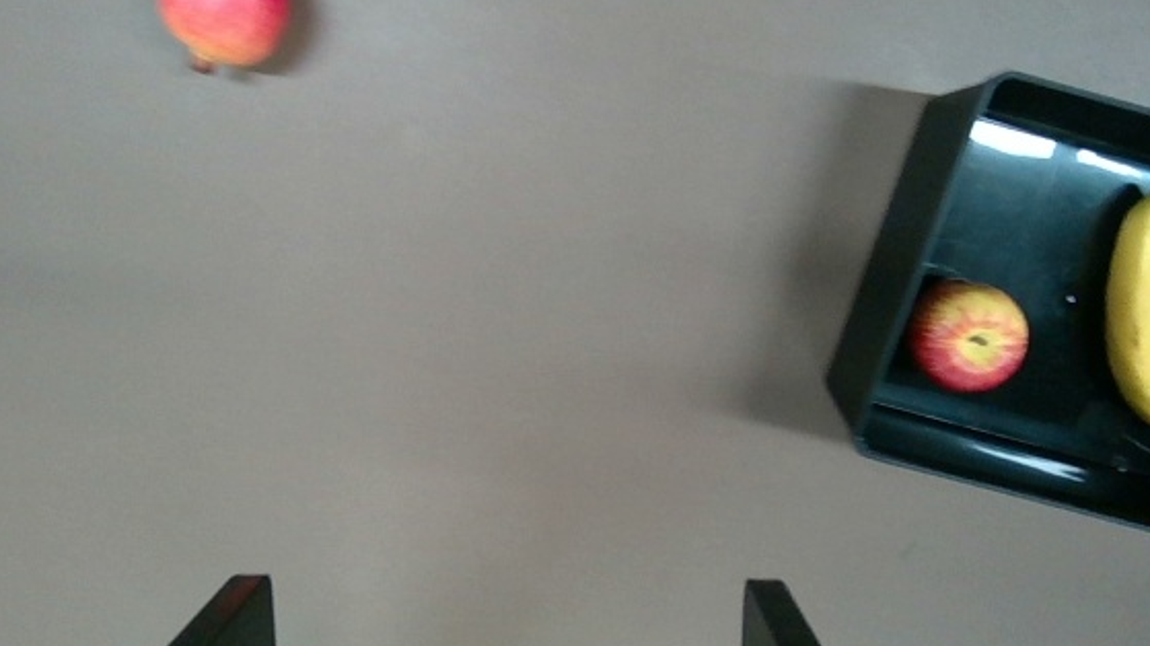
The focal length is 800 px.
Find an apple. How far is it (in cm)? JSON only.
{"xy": [969, 336], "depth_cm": 51.7}
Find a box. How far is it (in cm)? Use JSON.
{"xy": [1025, 171], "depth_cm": 55.6}
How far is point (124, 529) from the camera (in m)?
0.65
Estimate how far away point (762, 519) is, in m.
0.63
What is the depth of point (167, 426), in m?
0.63
